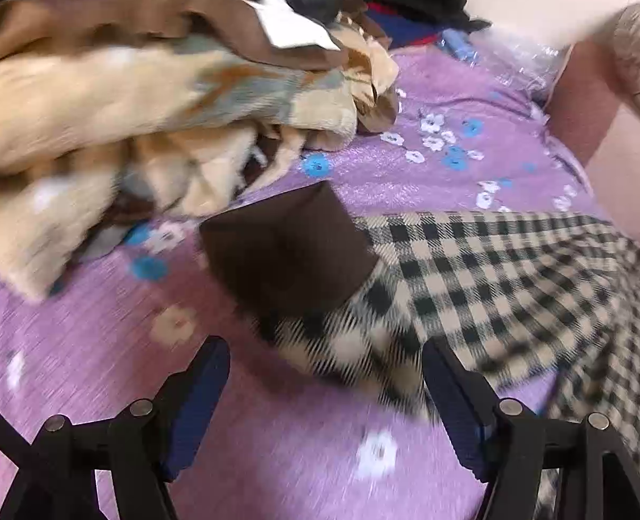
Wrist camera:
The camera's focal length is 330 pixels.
Q: Estimate how far from the lens point (449, 476) is. Use a full sentence.
A: The depth of point (449, 476) is 153mm.
Q: Estimate how far from the lens point (442, 286) is. Use a full sentence.
A: The depth of point (442, 286) is 216mm.
Q: Estimate how far from the lens point (433, 194) is. Use a full sentence.
A: The depth of point (433, 194) is 268mm.
Q: Estimate how far from the lens point (346, 242) is. Use a full sentence.
A: The depth of point (346, 242) is 144mm.
Q: Estimate how far from the lens point (115, 287) is. Use a full sentence.
A: The depth of point (115, 287) is 171mm.
